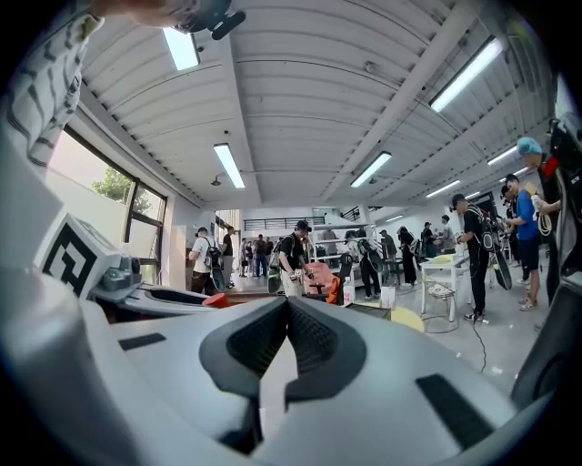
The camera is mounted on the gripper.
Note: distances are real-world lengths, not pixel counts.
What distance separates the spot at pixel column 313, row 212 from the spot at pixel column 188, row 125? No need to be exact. 429cm
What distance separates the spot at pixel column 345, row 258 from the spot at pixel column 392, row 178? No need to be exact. 304cm
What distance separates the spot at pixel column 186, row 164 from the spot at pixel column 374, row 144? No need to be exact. 342cm
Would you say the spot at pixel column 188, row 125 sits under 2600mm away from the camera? yes
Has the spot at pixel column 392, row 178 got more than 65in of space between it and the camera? yes
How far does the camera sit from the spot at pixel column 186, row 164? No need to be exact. 217cm
